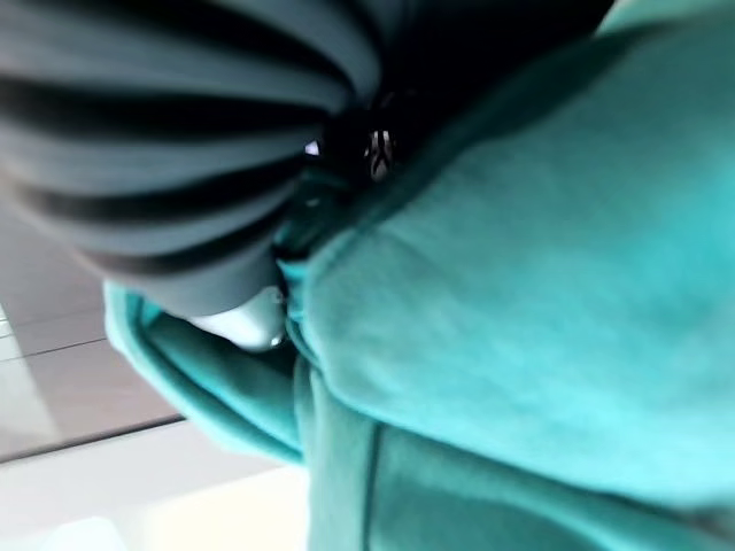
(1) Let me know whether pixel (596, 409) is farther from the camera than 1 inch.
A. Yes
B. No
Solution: A.
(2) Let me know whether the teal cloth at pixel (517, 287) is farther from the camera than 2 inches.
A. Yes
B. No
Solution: A.
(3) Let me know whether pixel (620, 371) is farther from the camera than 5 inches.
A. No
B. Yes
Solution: A.
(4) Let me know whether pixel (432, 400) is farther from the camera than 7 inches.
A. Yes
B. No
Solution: B.
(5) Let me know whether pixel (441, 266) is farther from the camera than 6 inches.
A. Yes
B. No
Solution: B.
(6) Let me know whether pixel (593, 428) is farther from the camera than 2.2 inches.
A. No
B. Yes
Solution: B.
